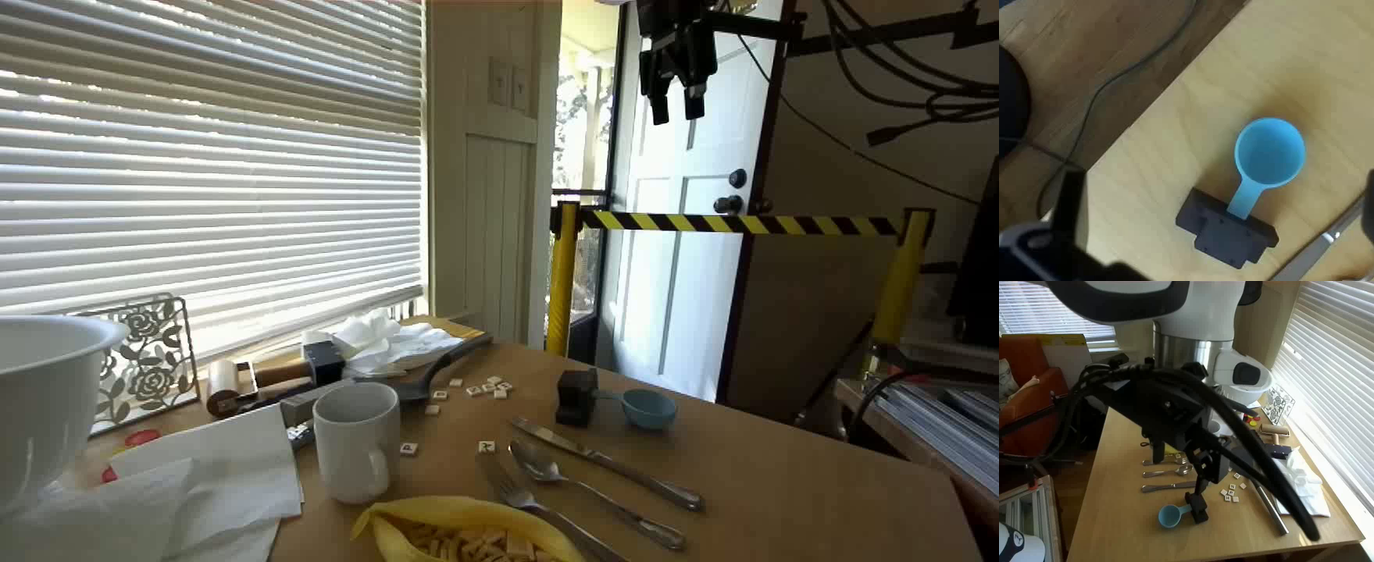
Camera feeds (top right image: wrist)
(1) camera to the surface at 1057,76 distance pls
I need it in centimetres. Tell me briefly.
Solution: From the lens, the surface at 1057,76 is about 130.6 cm away.
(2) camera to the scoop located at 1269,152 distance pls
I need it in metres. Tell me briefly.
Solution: In camera coordinates, the scoop located at 1269,152 has a depth of 0.541 m.
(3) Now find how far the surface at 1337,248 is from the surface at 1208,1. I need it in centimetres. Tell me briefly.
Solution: distance from the surface at 1208,1 to the surface at 1337,248 is roughly 84.8 cm
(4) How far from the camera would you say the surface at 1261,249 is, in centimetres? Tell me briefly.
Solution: The surface at 1261,249 lies at roughly 52.8 cm from the camera.
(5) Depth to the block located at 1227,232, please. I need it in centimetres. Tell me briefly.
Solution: From the viewpoint of this photo, the block located at 1227,232 is 52.6 cm away.
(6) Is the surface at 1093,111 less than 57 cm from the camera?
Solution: no
